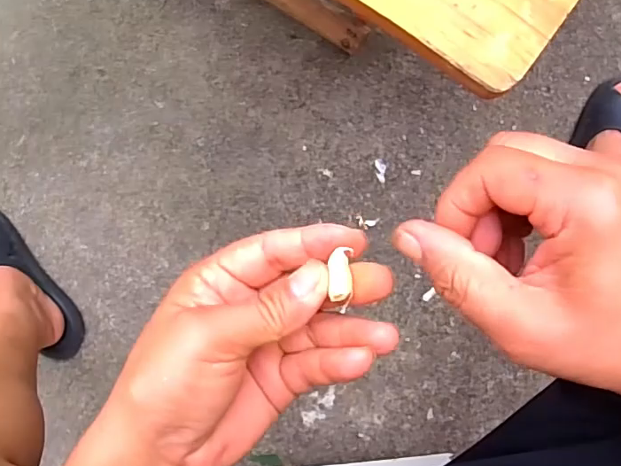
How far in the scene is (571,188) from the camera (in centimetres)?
18.1

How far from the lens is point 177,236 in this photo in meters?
0.743

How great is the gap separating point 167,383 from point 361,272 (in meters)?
0.099

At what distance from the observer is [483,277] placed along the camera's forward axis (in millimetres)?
208

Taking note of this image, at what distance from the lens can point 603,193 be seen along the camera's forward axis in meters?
0.178

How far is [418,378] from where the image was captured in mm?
740

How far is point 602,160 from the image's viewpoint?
193 mm

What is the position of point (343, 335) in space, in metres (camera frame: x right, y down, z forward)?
(0.015, 0.048, 0.252)

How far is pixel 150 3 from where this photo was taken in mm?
735

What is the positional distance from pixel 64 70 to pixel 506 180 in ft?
2.425

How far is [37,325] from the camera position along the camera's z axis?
25.44 inches

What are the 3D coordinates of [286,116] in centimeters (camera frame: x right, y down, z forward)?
(-3.5, -16.0, 74.0)

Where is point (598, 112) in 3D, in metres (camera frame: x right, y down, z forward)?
(0.410, -0.189, 0.702)

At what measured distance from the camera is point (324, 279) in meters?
0.243

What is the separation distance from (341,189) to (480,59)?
52.0cm
